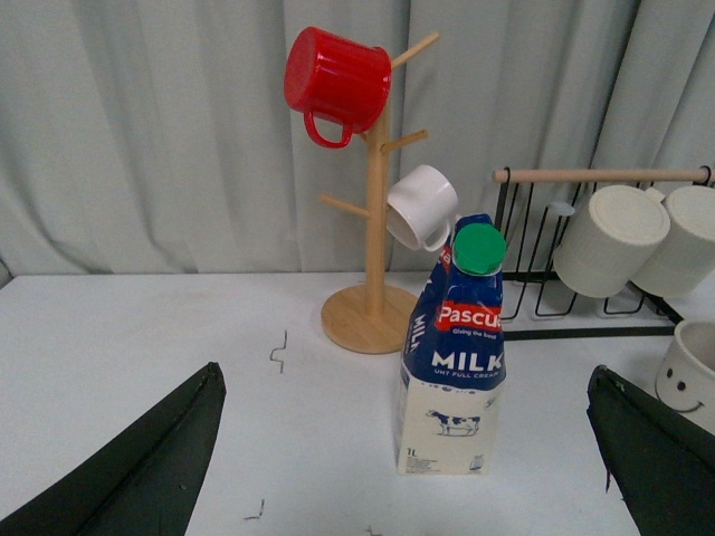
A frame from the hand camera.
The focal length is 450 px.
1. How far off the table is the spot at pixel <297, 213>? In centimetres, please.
10.3
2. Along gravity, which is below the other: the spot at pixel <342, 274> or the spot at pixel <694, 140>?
spot at pixel <342, 274>
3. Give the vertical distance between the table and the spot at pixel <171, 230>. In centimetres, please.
7.6
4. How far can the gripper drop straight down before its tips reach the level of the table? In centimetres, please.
26.2
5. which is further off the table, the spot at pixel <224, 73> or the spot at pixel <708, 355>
spot at pixel <224, 73>
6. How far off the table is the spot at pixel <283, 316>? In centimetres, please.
0.0
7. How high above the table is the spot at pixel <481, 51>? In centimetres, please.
28.8
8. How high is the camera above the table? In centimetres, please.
33.4
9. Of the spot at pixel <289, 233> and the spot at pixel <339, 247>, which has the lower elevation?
spot at pixel <339, 247>
